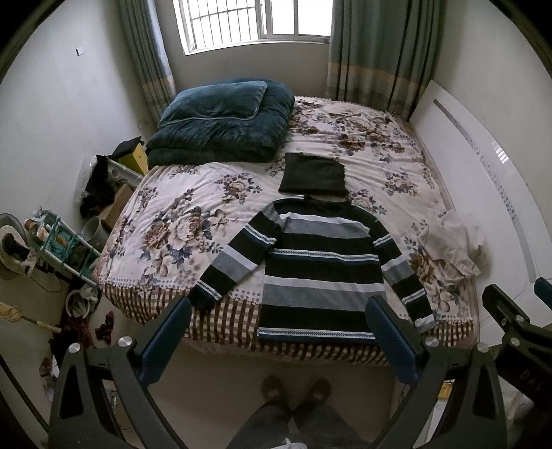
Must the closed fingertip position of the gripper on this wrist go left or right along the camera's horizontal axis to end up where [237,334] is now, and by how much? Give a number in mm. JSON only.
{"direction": "left", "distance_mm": 117}

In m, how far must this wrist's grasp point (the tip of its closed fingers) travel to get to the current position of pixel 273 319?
0.56

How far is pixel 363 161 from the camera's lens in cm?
100.2

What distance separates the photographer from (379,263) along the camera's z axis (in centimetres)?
71.3

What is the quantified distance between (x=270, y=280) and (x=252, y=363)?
1.879 ft

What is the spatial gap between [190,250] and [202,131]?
698mm

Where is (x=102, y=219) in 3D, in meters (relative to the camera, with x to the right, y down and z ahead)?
(-1.407, -0.121, 1.302)

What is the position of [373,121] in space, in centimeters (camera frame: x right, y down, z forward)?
(71.9, -81.0, 122.7)

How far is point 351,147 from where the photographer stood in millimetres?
1067

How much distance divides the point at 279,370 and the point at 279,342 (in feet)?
1.53

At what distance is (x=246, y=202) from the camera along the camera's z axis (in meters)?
0.91

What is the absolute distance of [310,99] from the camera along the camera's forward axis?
54.59 inches

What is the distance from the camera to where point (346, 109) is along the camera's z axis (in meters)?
1.31

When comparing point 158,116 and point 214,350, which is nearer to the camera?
point 214,350

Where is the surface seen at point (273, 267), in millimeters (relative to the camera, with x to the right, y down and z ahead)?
(0, 117, 740)

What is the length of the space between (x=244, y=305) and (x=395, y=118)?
5.575 feet

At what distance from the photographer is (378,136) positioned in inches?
43.91

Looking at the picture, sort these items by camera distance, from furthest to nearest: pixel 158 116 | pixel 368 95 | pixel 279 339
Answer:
pixel 158 116
pixel 368 95
pixel 279 339

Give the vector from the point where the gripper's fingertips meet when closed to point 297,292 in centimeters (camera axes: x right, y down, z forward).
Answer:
(8.2, 16.3, 55.6)

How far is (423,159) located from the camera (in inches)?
39.79

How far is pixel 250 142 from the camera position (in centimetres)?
97.0

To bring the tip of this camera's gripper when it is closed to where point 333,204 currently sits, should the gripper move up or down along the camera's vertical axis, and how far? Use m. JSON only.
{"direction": "up", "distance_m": 0.162}

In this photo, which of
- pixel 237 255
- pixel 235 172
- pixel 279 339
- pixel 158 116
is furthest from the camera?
pixel 158 116

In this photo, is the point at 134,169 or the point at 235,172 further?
the point at 134,169

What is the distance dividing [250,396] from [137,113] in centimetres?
273.7

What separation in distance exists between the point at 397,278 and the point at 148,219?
3.678ft

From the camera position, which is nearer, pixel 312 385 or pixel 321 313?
pixel 321 313
